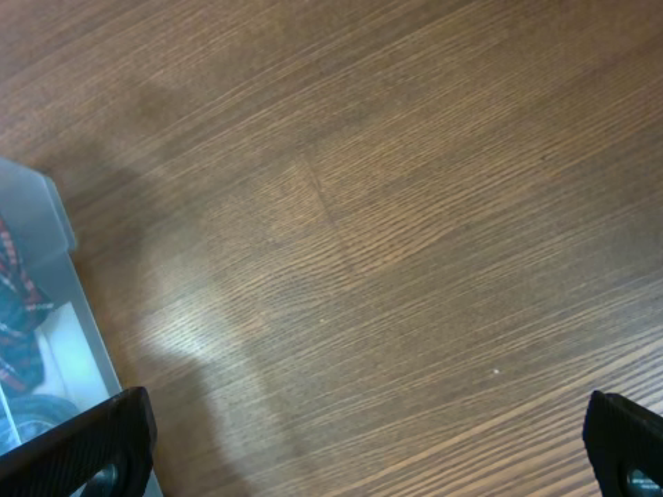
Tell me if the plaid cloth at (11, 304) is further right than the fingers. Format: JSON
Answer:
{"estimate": false}
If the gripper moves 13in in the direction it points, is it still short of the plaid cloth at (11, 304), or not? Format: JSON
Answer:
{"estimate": false}
